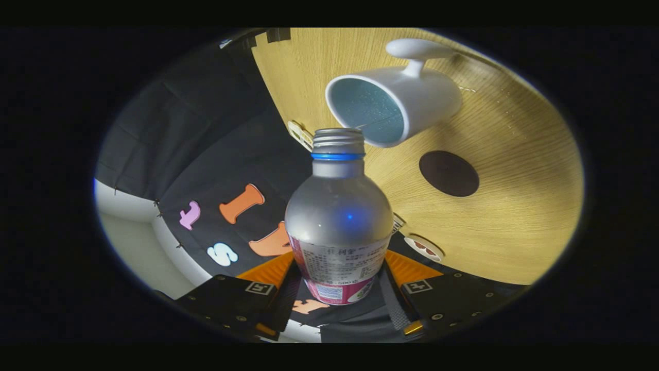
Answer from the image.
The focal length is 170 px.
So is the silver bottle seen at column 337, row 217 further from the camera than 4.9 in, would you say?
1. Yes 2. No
2
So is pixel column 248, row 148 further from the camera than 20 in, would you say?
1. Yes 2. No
1
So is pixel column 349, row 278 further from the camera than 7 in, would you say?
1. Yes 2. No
2
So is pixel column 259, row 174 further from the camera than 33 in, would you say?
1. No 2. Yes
1
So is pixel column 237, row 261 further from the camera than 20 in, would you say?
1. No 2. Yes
2
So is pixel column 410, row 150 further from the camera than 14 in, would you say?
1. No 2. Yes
1
